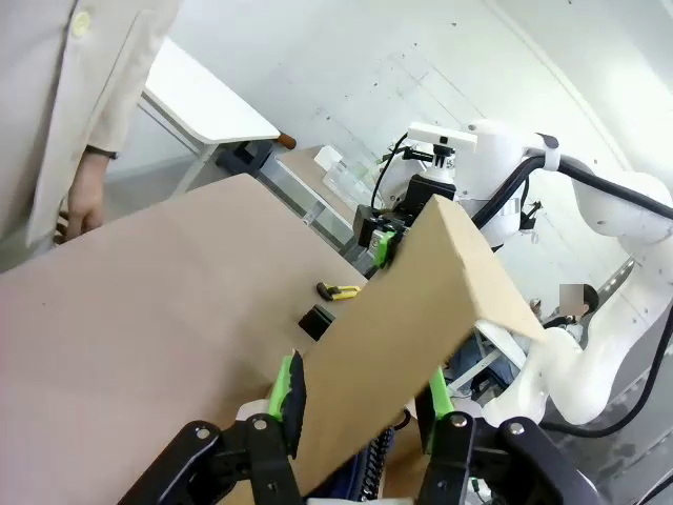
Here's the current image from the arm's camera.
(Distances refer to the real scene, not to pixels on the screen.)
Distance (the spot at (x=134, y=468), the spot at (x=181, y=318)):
0.180 m
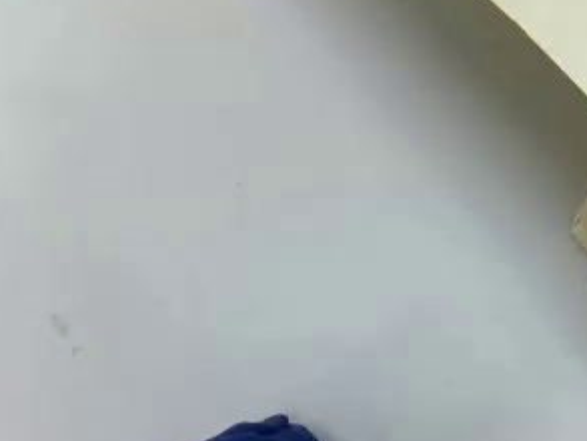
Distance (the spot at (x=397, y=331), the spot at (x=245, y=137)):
0.092 m
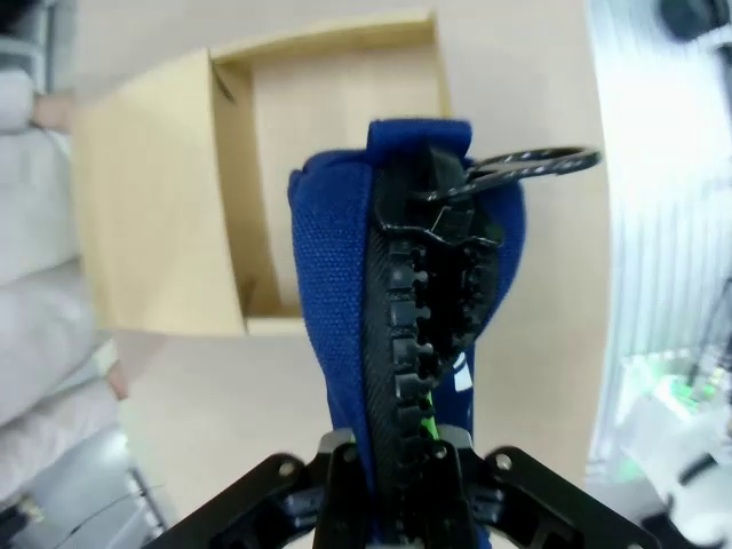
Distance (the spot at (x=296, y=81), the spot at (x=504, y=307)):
0.298 m
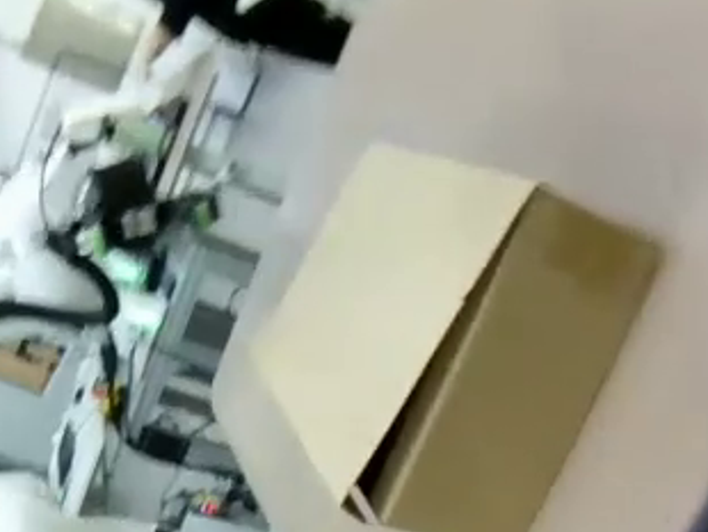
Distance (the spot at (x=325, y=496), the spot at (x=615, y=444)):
0.333 m
